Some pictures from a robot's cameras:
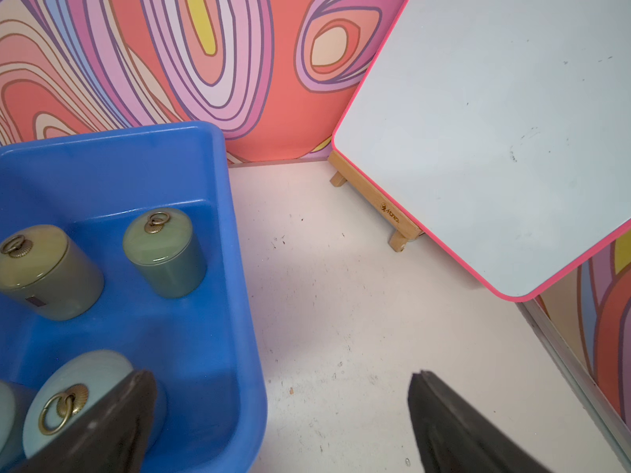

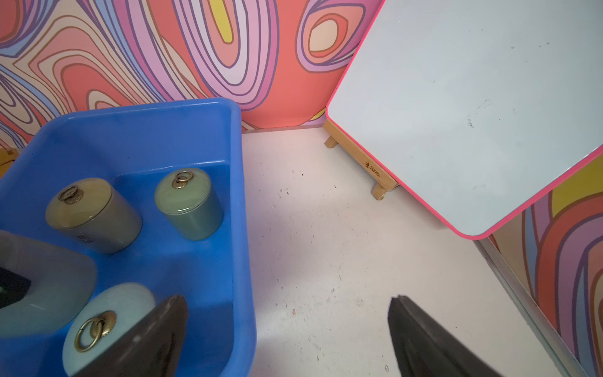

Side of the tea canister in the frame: left.
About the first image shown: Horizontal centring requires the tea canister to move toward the right.
